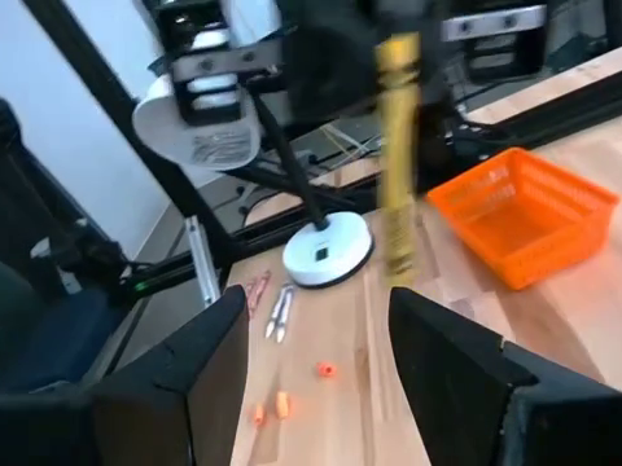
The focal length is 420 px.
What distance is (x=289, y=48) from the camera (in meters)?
0.181

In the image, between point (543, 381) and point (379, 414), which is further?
point (379, 414)

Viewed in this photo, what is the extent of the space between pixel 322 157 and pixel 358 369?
105.95 inches

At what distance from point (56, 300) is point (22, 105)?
1.210m

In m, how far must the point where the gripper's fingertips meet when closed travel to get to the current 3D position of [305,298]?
0.438

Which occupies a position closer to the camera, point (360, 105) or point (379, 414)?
point (360, 105)

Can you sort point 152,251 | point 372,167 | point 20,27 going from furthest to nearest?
point 152,251, point 20,27, point 372,167

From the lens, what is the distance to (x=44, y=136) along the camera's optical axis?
7.663ft

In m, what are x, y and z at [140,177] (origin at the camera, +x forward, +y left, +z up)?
(3.043, 1.270, 0.409)

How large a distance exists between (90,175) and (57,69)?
67.0cm

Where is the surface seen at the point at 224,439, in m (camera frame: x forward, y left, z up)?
(0.079, 0.016, -0.039)

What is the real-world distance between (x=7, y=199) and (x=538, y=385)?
2.176 m

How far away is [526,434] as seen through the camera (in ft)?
0.187

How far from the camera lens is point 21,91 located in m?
2.239

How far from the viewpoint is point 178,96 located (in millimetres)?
211

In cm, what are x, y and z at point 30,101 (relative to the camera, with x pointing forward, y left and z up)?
(227.9, 160.3, 75.1)

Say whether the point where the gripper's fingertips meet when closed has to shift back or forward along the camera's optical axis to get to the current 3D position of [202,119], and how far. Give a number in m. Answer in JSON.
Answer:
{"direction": "forward", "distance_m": 0.108}

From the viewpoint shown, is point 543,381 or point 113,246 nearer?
point 543,381

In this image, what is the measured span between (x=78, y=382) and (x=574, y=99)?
1527 millimetres

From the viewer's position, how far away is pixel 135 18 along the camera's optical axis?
10.116ft

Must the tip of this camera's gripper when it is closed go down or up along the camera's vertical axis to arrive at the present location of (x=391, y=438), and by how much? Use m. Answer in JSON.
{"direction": "down", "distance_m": 0.150}

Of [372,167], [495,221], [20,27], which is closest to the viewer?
[495,221]

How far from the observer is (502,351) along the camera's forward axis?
7.2 cm

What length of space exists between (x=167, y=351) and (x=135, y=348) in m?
2.344

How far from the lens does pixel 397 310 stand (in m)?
0.101

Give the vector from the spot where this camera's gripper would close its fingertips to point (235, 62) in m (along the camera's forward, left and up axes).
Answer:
(0.089, 0.040, 0.100)

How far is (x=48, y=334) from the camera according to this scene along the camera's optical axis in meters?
1.571
